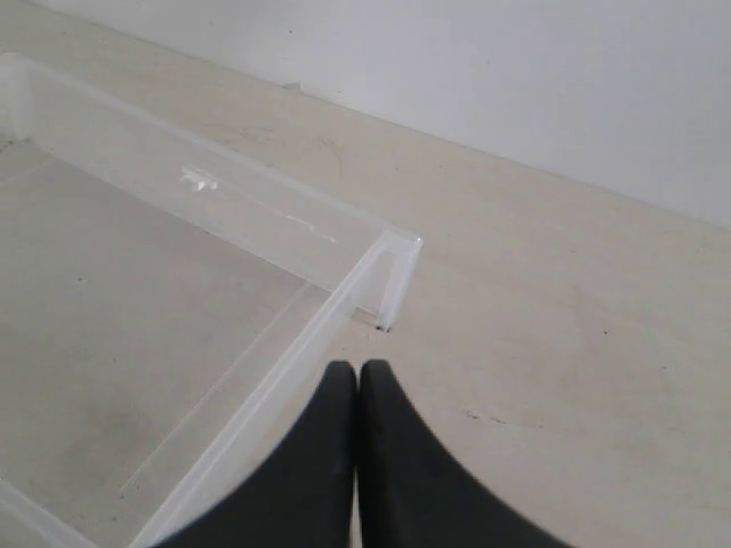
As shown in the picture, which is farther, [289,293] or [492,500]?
[289,293]

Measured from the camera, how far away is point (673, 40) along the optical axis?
1.790 ft

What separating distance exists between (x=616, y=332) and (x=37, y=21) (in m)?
0.708

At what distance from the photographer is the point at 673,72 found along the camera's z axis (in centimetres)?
56.1

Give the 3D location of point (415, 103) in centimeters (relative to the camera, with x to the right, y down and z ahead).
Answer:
(6.0, -16.8, 65.0)

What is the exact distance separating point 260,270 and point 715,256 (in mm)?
473

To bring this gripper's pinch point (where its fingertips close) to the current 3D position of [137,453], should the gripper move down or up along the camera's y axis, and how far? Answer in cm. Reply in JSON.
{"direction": "down", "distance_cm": 6.9}

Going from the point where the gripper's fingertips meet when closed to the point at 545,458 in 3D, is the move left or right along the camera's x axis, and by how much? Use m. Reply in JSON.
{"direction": "right", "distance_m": 0.107}

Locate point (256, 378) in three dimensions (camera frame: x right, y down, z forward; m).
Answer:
(-0.063, 0.076, 0.331)

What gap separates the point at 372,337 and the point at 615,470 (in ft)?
0.540

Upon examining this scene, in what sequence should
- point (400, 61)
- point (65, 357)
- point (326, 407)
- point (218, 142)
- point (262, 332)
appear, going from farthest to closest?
point (400, 61)
point (218, 142)
point (262, 332)
point (65, 357)
point (326, 407)

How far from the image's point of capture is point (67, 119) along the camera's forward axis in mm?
432

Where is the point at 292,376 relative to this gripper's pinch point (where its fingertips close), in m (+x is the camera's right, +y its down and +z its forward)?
(-0.039, 0.040, 0.200)

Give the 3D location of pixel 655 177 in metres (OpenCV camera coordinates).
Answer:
(0.322, -0.079, 0.626)

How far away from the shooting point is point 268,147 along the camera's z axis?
555 mm

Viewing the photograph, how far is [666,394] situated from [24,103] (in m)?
0.526

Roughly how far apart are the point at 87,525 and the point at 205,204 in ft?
0.759

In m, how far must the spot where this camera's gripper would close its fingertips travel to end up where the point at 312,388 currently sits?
0.219

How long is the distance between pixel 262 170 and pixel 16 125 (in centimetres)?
22.4

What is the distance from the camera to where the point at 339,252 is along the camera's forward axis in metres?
0.392

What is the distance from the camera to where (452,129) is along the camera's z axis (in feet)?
2.151

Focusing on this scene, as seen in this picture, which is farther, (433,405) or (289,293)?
(289,293)

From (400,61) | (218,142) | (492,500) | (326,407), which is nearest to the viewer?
(492,500)

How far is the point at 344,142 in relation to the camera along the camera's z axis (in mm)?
603

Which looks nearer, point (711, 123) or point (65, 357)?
point (65, 357)

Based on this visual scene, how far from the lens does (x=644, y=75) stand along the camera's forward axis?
22.43 inches

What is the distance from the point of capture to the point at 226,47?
0.676 m
